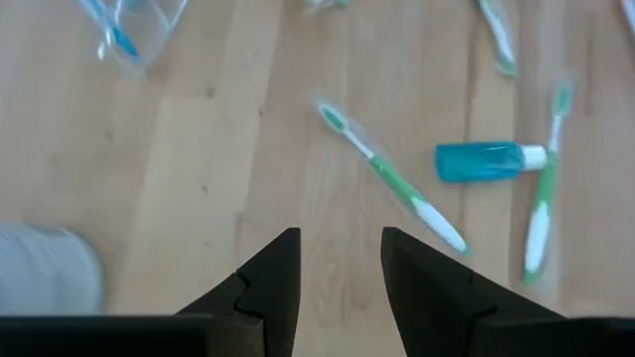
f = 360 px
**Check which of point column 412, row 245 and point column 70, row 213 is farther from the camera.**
Point column 70, row 213.

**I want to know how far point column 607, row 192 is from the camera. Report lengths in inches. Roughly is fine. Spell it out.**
Thirteen inches.

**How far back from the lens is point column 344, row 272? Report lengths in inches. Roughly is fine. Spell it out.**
Twelve inches.

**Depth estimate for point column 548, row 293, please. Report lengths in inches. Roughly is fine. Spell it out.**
Twelve inches.

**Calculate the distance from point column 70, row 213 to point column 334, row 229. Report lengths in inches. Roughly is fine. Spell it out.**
Nine inches.

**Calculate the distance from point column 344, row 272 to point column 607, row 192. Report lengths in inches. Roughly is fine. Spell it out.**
Ten inches.

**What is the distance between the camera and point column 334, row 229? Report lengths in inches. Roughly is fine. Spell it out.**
Twelve inches.

